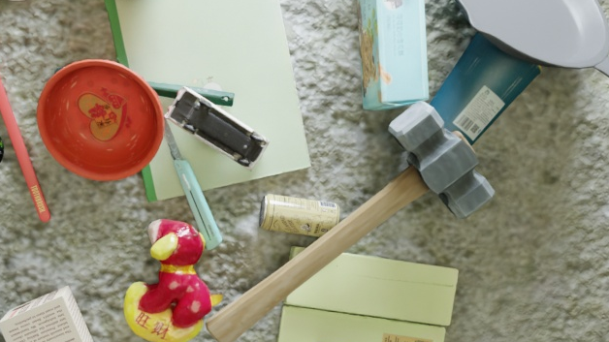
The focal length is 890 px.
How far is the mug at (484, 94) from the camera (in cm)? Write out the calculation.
Opposite edges: (502, 50), (448, 130)
Actual span ≈ 10.1 cm
Span in the image = √((502 − 448)² + (130 − 50)²) = 97 px
Depth = focal length × actual span / span in the image = 890 × 10.1 / 97 = 92.7 cm
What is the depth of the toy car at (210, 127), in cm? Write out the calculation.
Opposite edges: (173, 102), (260, 155)
Actual span ≈ 10.7 cm
Span in the image = √((260 − 173)² + (155 − 102)²) = 102 px
Depth = focal length × actual span / span in the image = 890 × 10.7 / 102 = 93.4 cm
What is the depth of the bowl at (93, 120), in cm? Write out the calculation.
Opposite edges: (37, 121), (165, 121)
Actual span ≈ 13.1 cm
Span in the image = 165 − 37 = 128 px
Depth = focal length × actual span / span in the image = 890 × 13.1 / 128 = 91.1 cm
